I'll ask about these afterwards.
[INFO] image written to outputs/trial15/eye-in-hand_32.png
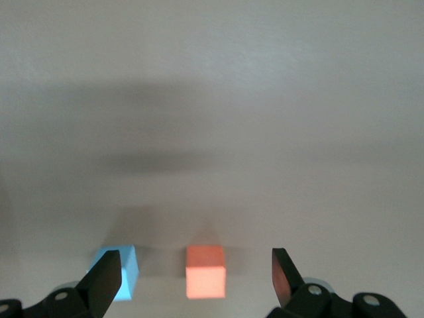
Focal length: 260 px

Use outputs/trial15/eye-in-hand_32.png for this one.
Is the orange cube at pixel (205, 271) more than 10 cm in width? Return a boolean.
False
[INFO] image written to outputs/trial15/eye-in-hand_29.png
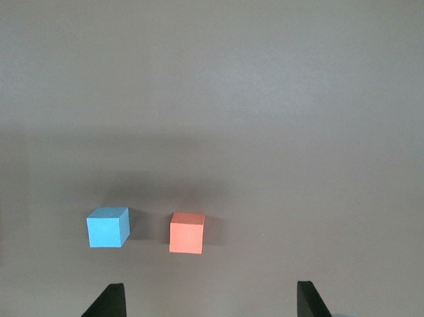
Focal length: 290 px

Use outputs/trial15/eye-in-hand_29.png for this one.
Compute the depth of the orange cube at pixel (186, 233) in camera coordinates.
Around 55.0 cm
